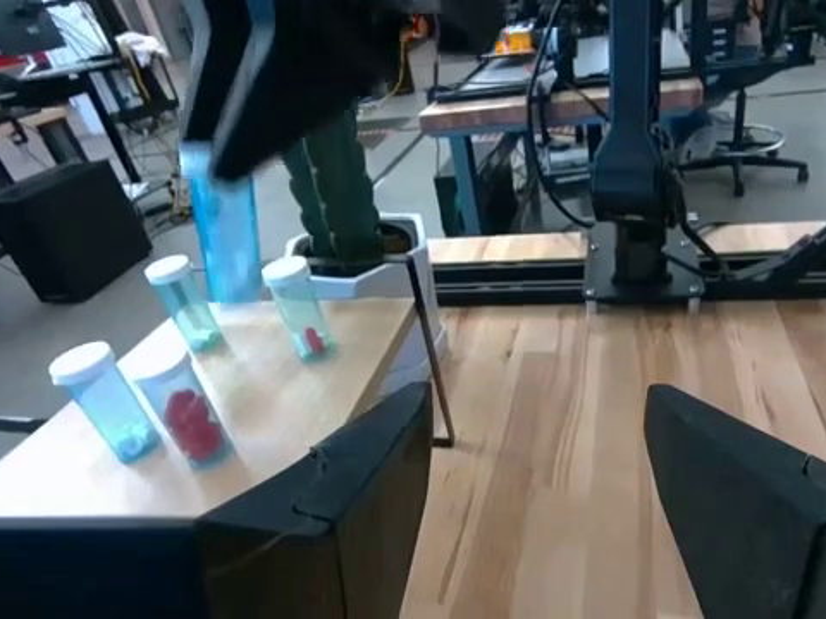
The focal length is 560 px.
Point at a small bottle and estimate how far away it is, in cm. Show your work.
Pixel: (85, 370)
Edges: (73, 350), (134, 460)
Apparent span = sqrt((134 - 73)^2 + (460 - 350)^2) = 126 px
True span ≈ 6.5 cm
Depth = focal length * true span / apparent span = 560 * 6.5 / 126 = 28.9 cm
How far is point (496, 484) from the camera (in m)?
0.429
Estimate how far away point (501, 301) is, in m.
0.643
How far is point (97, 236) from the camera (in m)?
2.855
